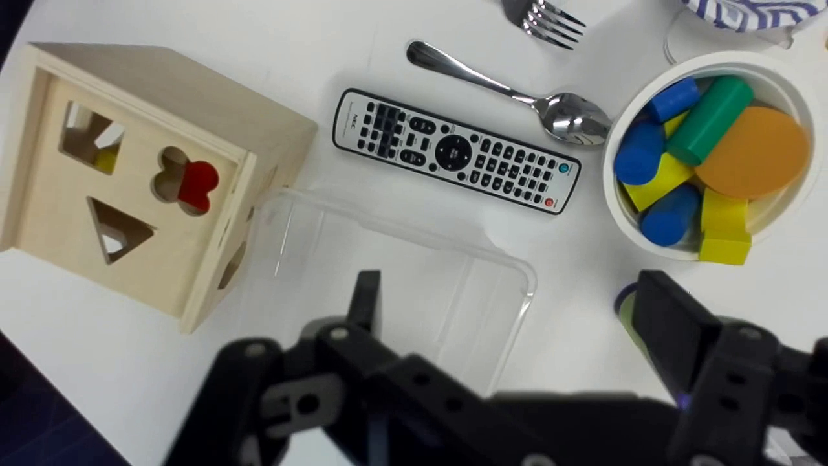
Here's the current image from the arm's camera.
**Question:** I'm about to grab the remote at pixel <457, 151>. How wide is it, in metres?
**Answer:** Around 0.05 metres across.

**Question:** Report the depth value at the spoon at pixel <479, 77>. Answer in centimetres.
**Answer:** Close to 38 centimetres.

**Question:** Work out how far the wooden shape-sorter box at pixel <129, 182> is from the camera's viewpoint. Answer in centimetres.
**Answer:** Around 29 centimetres.

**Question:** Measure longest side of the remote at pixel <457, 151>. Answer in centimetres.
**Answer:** That's around 20 centimetres.

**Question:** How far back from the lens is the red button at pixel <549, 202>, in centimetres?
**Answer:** Around 40 centimetres.

